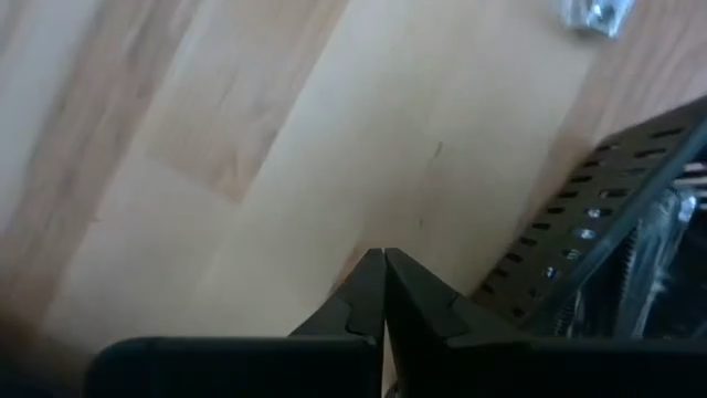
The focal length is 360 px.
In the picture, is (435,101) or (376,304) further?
(435,101)

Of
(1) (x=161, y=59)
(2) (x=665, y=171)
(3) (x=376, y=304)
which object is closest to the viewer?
(3) (x=376, y=304)

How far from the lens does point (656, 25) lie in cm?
13.1

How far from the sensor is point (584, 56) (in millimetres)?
131

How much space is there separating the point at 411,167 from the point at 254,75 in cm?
6.4

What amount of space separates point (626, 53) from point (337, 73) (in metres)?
0.11

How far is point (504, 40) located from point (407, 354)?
0.11 meters

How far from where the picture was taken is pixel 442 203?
13.3cm

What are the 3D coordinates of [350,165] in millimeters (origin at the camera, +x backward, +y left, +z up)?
(-130, 2, 13)

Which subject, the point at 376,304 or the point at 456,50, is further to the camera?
the point at 456,50

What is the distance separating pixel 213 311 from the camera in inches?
5.19

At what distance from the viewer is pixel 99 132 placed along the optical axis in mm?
123

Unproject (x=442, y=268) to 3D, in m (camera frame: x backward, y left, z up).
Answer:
(-0.136, -0.033, -0.025)

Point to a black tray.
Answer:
(598,239)

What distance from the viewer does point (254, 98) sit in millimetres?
125

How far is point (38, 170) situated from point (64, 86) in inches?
1.20

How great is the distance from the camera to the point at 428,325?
0.06 meters

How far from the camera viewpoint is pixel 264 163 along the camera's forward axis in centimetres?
12.8
